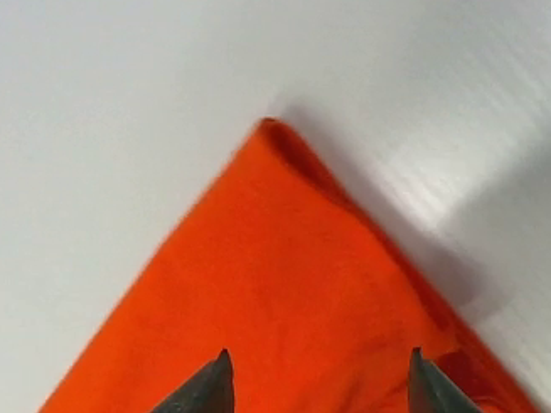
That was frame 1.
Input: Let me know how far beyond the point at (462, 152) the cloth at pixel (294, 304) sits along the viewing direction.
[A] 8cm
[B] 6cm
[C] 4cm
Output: [C]
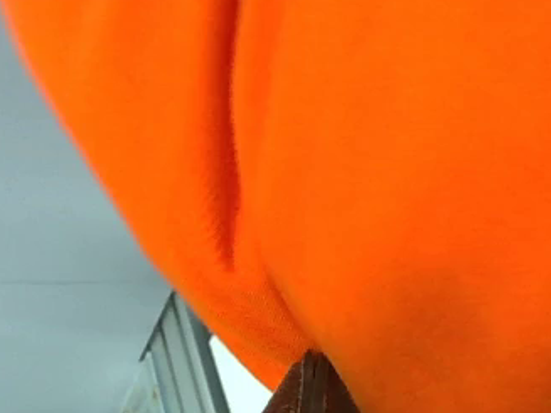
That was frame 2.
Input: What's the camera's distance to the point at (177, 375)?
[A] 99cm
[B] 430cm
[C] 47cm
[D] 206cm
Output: [C]
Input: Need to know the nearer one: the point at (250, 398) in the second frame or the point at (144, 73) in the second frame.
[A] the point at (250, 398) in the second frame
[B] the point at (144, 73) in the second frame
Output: [B]
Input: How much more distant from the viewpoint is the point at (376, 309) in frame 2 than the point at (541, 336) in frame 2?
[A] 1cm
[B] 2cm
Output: [B]
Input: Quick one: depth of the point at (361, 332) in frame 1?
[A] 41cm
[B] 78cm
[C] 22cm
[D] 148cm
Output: [C]
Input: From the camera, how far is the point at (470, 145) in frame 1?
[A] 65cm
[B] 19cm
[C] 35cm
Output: [B]
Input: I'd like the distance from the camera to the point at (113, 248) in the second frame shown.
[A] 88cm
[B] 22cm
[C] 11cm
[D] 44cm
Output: [D]
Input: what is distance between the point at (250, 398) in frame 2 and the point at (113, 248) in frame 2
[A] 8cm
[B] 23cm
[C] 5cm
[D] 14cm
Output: [D]
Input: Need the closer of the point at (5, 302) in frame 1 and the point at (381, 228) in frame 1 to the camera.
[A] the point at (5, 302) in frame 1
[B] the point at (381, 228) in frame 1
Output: [B]
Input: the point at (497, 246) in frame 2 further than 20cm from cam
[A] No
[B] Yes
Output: [A]
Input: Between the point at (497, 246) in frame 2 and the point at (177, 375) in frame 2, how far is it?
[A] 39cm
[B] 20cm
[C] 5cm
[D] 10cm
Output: [A]
